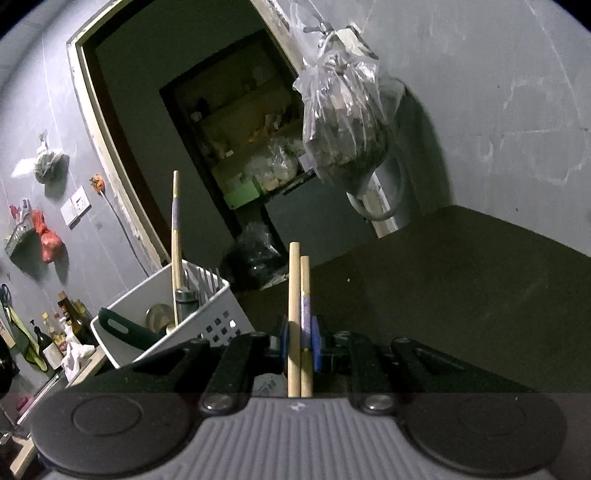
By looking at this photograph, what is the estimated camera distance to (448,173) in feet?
1.58

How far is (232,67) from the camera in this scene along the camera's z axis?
5.685 feet

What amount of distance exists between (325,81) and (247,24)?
6.097 feet

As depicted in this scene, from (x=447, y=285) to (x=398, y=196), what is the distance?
0.44m

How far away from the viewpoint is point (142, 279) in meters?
0.87

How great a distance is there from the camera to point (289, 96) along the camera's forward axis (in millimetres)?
1801

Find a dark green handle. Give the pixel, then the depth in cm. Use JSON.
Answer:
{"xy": [126, 329], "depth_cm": 20.0}

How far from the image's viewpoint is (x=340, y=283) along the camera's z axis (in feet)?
1.49

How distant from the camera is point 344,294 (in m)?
0.41

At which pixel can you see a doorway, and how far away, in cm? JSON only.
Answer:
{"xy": [185, 129], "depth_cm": 184.5}

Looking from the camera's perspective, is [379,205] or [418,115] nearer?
[418,115]

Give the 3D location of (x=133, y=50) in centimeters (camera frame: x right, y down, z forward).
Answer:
(-125.5, -155.8, 133.3)

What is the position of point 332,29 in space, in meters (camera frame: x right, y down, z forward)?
(0.079, -0.534, 0.478)

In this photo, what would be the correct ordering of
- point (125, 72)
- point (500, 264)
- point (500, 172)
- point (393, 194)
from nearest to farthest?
1. point (500, 264)
2. point (500, 172)
3. point (393, 194)
4. point (125, 72)

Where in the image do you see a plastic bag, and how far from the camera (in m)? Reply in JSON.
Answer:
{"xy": [344, 122], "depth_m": 0.440}

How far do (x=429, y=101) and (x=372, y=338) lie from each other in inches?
16.74

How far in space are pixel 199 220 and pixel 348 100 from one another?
1744 millimetres

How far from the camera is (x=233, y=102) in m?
1.82

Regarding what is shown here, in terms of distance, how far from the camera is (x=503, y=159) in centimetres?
28.9

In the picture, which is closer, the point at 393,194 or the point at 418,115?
the point at 418,115
